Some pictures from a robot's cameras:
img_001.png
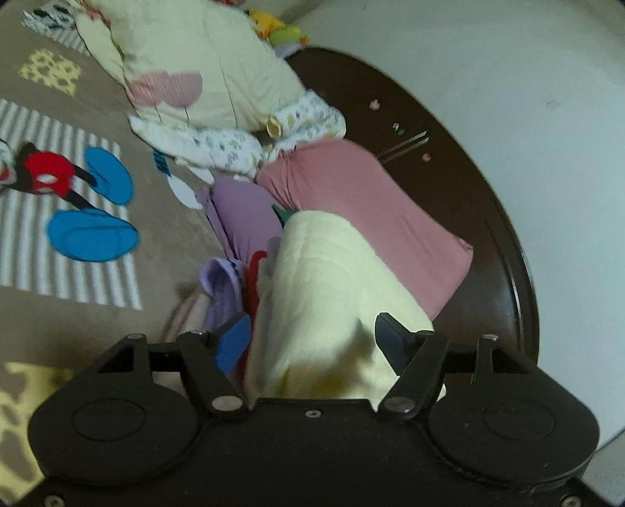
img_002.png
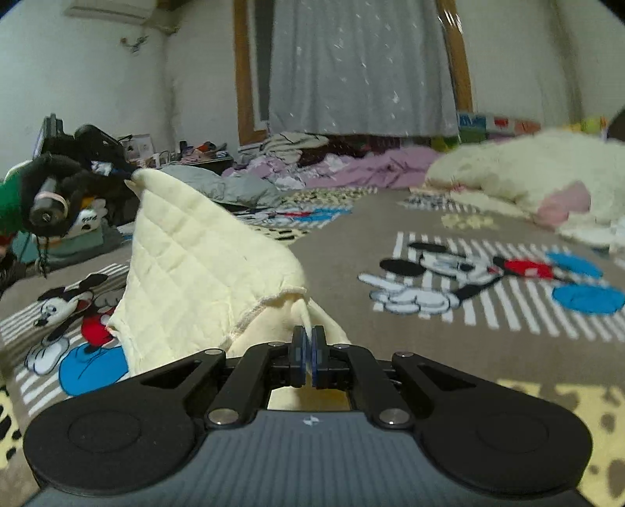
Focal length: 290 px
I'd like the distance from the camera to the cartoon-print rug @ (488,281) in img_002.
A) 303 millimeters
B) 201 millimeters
A)
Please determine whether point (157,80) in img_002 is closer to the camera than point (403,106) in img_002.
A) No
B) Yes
A)
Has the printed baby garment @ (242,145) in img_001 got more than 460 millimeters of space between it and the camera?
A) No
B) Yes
B)
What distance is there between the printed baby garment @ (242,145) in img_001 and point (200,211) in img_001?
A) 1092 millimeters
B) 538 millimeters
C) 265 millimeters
C)
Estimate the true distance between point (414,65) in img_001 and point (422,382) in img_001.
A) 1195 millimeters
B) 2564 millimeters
A)
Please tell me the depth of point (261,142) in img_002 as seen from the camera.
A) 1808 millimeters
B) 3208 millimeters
A)
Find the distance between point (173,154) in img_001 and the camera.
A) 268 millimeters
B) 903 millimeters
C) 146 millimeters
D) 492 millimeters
D)
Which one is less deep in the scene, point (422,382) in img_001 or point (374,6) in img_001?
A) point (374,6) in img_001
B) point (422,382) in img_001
B)
